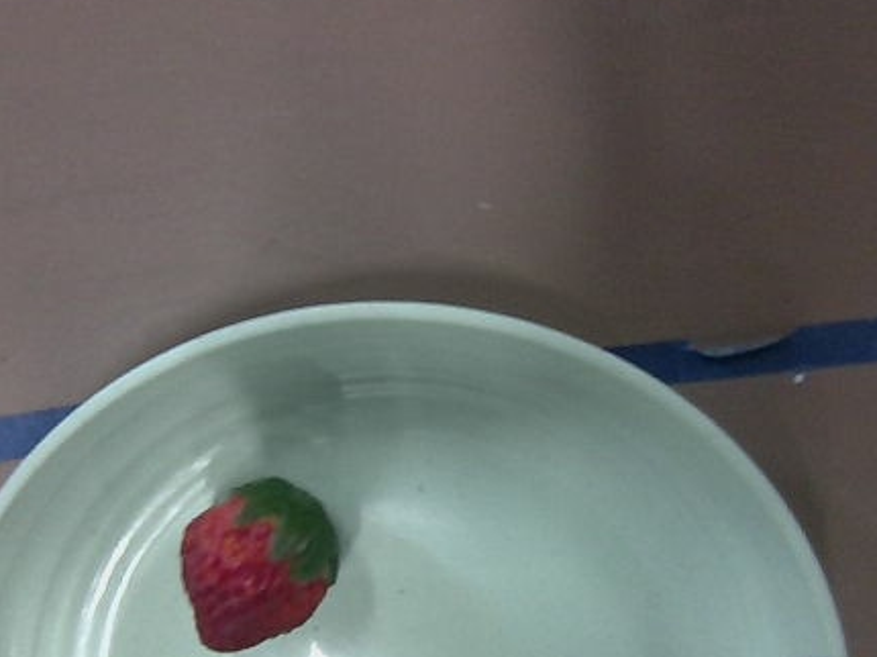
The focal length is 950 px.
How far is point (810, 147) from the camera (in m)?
0.192
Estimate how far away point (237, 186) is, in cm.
19.6
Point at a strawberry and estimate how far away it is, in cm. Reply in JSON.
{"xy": [260, 551], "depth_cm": 18.9}
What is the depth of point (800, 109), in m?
0.190
